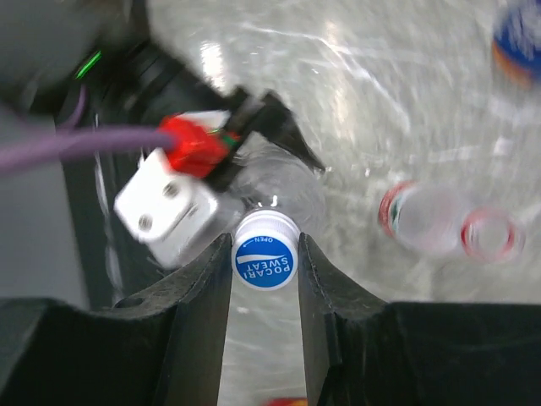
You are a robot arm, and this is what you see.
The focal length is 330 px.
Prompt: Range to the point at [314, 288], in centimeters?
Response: 9 cm.

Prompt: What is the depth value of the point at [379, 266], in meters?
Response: 0.43 m.

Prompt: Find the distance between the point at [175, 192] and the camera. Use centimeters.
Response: 14 cm.

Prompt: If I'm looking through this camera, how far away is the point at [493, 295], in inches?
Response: 16 in.

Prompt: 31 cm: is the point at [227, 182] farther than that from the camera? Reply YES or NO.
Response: NO.

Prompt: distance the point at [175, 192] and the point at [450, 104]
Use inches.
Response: 15 in.

